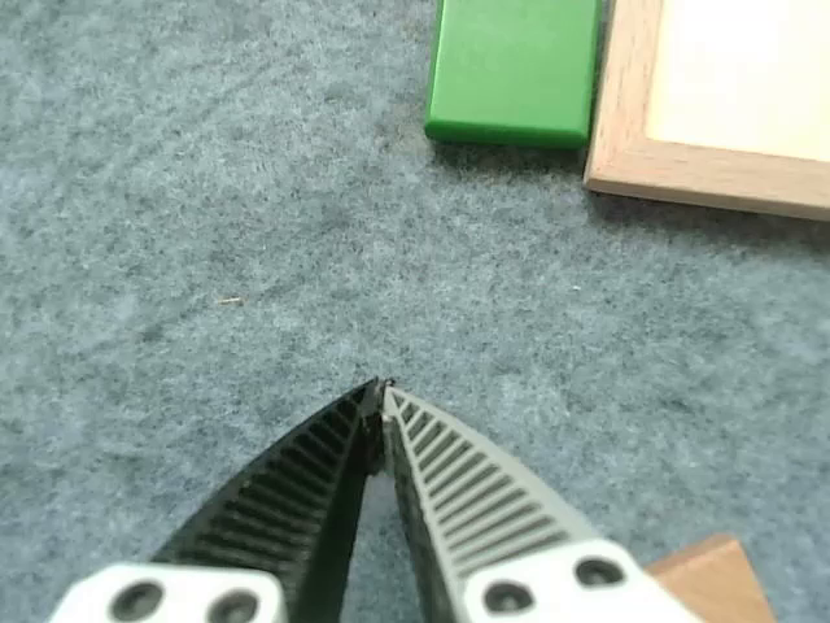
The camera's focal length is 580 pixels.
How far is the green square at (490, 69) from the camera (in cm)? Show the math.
True size ≈ 3.5 cm
Endpoints: (431, 66), (595, 75)
Size in the image = √((595 - 431)² + (75 - 66)²) = 164 px
Depth = focal length · true size / size in the image = 580 · 3.5 / 164 = 12.4 cm
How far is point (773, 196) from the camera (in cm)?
11.8
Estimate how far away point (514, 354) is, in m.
0.130
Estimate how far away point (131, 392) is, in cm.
13.8
